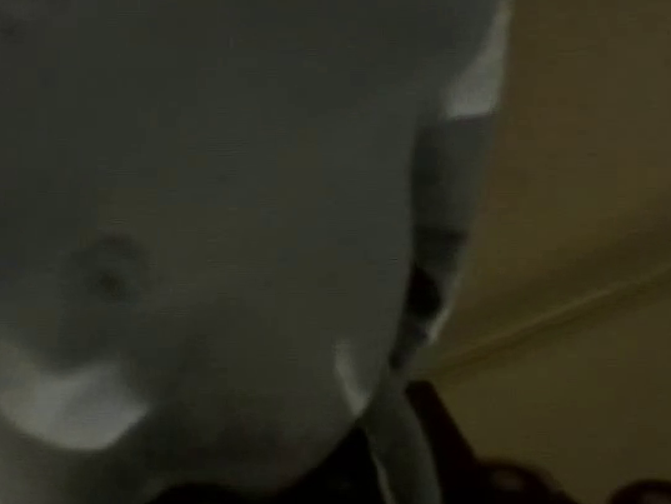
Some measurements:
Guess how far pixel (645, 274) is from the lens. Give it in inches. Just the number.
16.9

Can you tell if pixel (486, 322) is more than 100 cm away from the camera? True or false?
False.

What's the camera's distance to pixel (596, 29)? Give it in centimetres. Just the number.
44.7

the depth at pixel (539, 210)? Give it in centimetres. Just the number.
44.6

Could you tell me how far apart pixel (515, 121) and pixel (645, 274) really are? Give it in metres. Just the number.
0.092

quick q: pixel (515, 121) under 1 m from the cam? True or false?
True.

